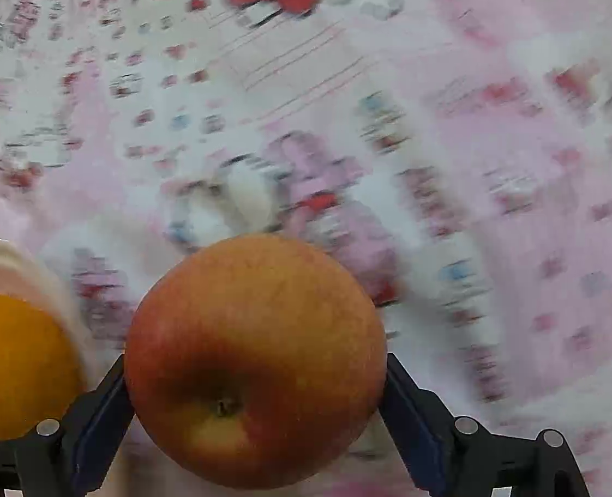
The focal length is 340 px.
Which is farther out, the spot at 60,491 or the spot at 535,262?
The spot at 535,262
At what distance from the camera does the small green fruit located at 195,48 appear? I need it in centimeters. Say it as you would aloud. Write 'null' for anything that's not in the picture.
null
Pick the farther one: the spot at 462,398 or the spot at 213,155.
The spot at 213,155
I want to know how far the apple located at 255,359 is from the camera. I need it in centimeters. Say it as you would aloud. Write 'null' for anything that's not in the picture.
Seven centimetres
